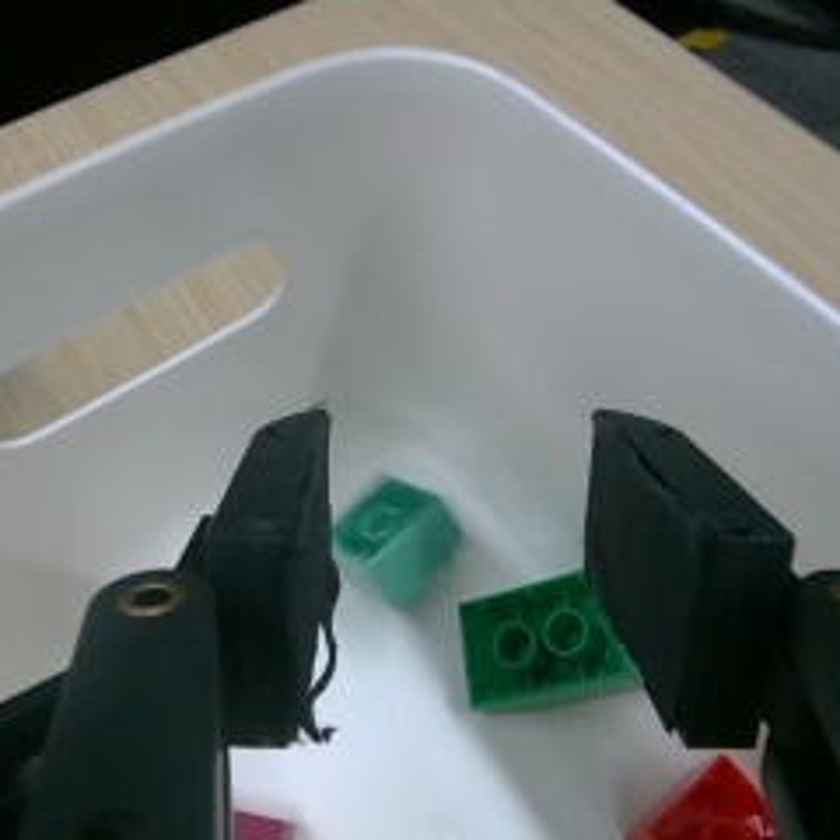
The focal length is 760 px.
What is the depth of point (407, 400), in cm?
25.6
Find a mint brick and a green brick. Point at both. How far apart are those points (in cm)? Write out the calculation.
Mint brick: pixel (400, 540), depth ≈ 23.3 cm
Green brick: pixel (547, 645), depth ≈ 21.4 cm
Gap across the image ≈ 4.9 cm
Depth gap = 23.3 − 21.4 = 1.9 cm
Distance = √(gap across the image² + depth gap²) = √(4.9² + 1.9²) = 5.3 cm
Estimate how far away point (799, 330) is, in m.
0.13
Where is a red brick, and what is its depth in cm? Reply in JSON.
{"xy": [708, 799], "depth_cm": 19.3}
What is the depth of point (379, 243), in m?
0.20
